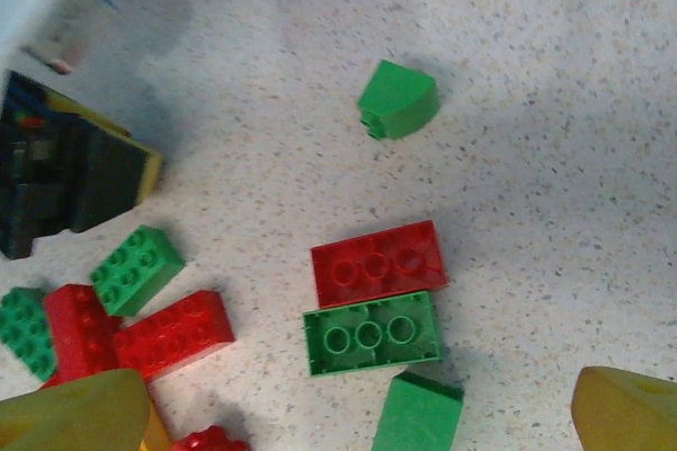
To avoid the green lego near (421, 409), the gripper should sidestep left.
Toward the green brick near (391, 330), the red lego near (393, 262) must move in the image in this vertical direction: down.
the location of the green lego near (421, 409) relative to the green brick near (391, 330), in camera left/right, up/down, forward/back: 0.011 m right, 0.028 m down and 0.025 m back
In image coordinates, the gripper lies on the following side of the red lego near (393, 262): left.
